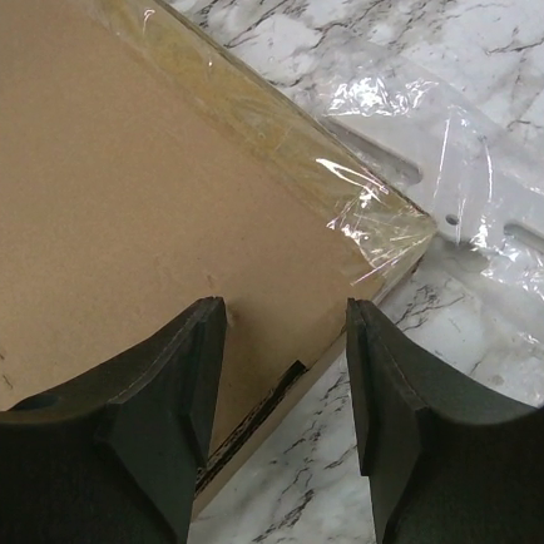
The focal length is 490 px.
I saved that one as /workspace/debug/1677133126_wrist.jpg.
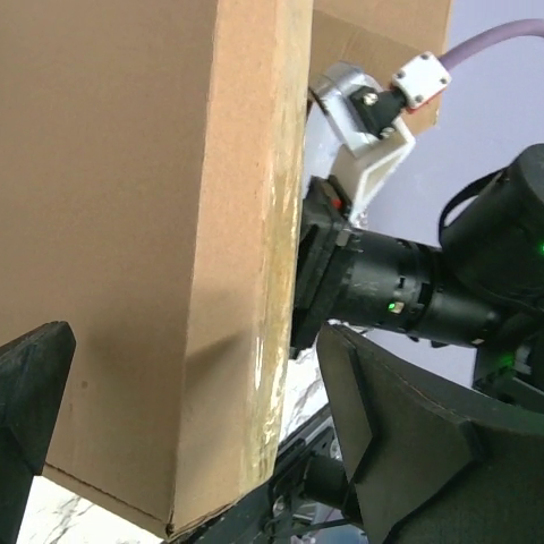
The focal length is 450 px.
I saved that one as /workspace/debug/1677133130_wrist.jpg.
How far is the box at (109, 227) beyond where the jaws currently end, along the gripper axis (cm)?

3.2

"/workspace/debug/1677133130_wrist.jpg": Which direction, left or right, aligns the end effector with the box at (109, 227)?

left

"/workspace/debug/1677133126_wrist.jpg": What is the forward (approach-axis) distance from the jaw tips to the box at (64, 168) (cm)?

5.5

